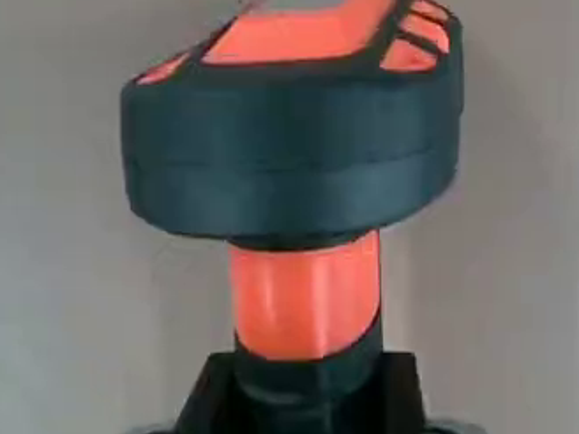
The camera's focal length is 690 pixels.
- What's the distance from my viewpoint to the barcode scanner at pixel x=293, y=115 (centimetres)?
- roughly 10.9 cm
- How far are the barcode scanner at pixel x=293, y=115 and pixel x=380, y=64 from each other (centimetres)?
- roughly 1.9 cm
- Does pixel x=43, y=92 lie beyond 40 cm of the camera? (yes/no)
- no
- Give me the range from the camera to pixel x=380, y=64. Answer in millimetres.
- roughly 115 mm
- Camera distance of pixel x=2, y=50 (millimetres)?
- roughly 214 mm
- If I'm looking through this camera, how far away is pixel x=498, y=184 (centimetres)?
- roughly 19.5 cm
